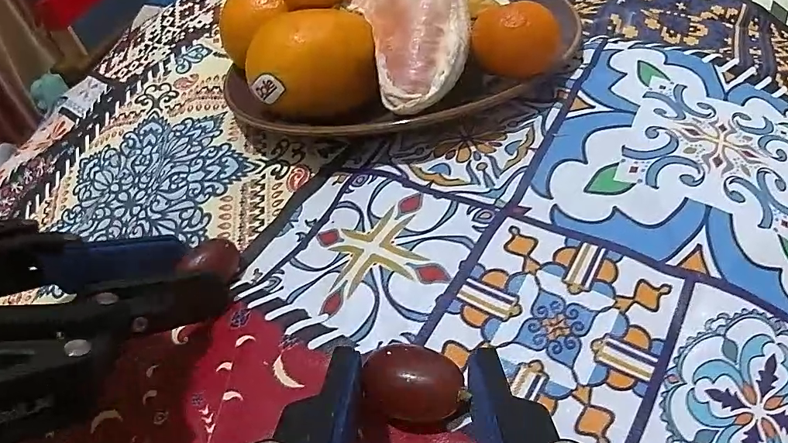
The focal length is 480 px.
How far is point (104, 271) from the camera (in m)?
0.151
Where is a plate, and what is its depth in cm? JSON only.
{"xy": [477, 89], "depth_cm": 18.8}
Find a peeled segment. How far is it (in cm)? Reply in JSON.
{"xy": [417, 15], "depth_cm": 18.1}
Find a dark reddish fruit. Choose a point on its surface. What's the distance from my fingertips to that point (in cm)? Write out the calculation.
Where the fingertips would meet: pixel (413, 380), depth ≈ 12.9 cm
Dark reddish fruit: pixel (408, 382), depth ≈ 11.6 cm
Forward = object depth − fingertip depth = 11.6 − 12.9 = -1.3 cm
Right of the fingertips ≈ -0.1 cm
Down from the fingertips ≈ -0.3 cm
Total distance = √(forward² + right² + down²) = √((-1.3)² + (-0.1)² + (-0.3)²) = 1.3 cm
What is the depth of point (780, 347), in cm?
11.2
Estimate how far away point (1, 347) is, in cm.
8.1
